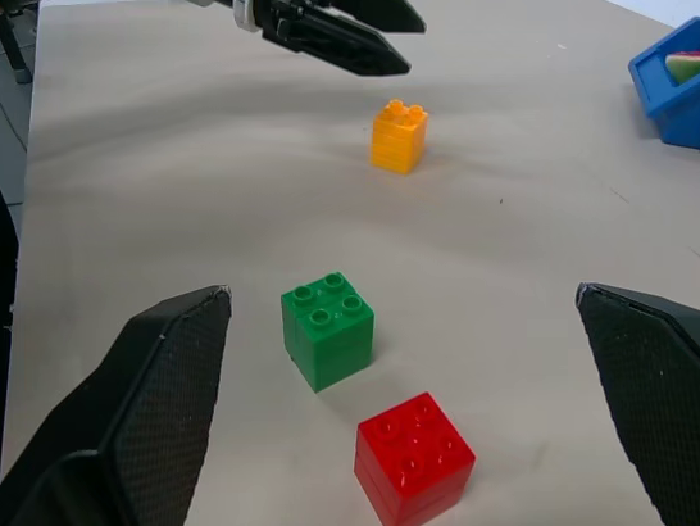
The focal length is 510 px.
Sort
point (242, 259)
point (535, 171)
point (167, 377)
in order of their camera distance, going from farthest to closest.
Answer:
1. point (535, 171)
2. point (242, 259)
3. point (167, 377)

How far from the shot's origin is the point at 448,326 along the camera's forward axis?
26.2 centimetres

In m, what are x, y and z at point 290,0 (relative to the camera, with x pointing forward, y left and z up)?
(0.298, 0.036, 0.157)

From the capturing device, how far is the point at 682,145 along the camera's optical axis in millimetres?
416

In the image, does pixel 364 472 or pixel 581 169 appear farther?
pixel 581 169

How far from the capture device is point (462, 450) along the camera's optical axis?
178 mm

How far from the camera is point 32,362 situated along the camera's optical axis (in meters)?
0.24

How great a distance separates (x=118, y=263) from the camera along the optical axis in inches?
11.27

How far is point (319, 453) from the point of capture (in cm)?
20.8

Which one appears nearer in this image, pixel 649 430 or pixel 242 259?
pixel 649 430

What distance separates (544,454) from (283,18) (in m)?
0.27

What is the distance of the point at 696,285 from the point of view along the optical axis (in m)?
0.29

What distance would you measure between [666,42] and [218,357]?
0.53 metres

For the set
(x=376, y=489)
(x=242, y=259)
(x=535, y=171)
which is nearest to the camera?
(x=376, y=489)

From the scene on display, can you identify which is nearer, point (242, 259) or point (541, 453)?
point (541, 453)

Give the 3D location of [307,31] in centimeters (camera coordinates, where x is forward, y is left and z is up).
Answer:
(30.5, 2.6, 14.2)

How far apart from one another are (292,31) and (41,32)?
38.2 centimetres

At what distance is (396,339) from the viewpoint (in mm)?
255

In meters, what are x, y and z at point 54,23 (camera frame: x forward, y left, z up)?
(0.547, 0.325, 0.263)

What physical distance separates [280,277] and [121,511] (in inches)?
8.72

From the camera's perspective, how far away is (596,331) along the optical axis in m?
0.10

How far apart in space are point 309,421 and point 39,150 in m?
0.30

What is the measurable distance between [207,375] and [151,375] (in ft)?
0.07
